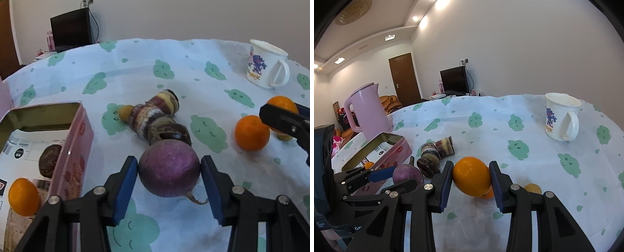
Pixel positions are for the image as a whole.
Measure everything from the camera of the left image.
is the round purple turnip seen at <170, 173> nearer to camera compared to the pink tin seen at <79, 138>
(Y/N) Y
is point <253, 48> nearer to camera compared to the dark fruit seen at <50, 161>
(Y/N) N
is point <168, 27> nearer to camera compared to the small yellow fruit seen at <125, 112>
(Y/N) N
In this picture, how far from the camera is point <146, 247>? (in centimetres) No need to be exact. 11
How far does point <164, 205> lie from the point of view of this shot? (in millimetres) 134
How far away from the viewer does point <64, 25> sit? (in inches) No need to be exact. 56
